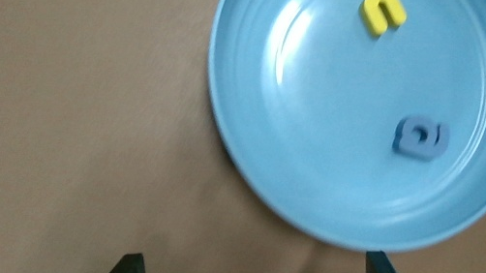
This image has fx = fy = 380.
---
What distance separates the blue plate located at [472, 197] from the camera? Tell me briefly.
Approximately 8.6 inches.

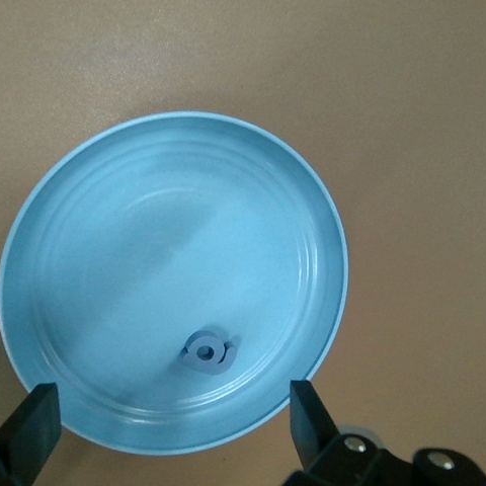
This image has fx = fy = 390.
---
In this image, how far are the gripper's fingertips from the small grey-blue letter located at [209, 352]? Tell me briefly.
3.2 inches, roughly.

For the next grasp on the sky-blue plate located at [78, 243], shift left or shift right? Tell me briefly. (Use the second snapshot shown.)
Hmm, left.

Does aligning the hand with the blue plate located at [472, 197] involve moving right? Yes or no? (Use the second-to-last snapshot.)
Yes.

